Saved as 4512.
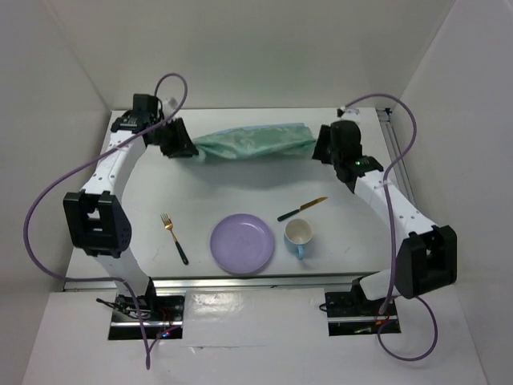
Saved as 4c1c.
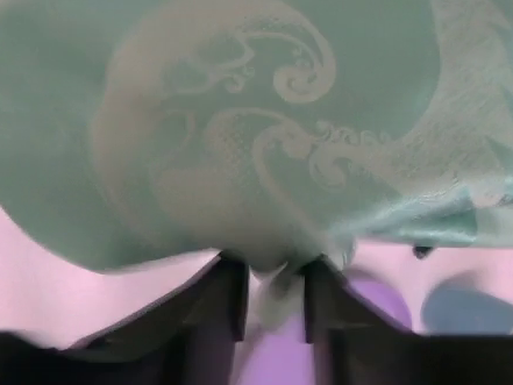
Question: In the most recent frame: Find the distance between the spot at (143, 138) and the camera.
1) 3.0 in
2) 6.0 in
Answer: 2

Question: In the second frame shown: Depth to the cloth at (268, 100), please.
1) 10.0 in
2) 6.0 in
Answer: 2

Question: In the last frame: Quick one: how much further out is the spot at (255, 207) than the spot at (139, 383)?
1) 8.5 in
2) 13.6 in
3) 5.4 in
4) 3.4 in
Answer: 4

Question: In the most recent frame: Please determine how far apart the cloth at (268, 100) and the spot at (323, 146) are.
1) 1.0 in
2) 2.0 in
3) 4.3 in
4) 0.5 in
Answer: 1

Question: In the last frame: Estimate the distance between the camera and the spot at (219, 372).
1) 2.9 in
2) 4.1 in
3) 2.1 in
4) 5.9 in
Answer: 2

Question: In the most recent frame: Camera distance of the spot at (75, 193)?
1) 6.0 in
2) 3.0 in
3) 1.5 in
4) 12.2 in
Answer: 1

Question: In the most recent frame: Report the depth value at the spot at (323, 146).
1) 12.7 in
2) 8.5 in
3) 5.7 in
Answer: 3

